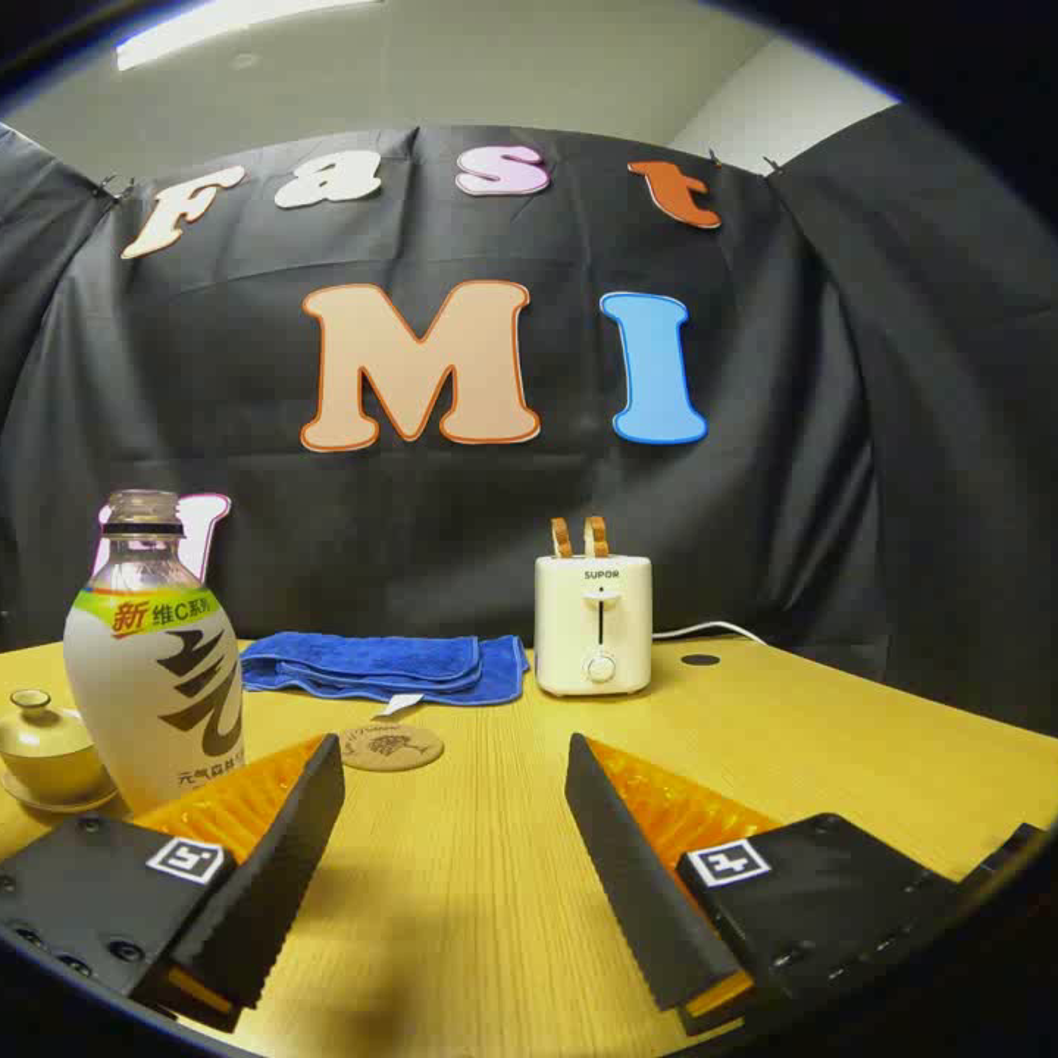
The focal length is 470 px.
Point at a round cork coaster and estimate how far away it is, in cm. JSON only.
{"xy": [391, 745], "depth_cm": 33.3}
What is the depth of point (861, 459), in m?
0.527
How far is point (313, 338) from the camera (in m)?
0.644
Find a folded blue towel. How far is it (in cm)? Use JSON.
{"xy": [382, 663], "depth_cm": 52.5}
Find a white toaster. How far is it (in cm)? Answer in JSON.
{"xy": [594, 623], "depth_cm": 41.7}
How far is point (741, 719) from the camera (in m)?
0.328
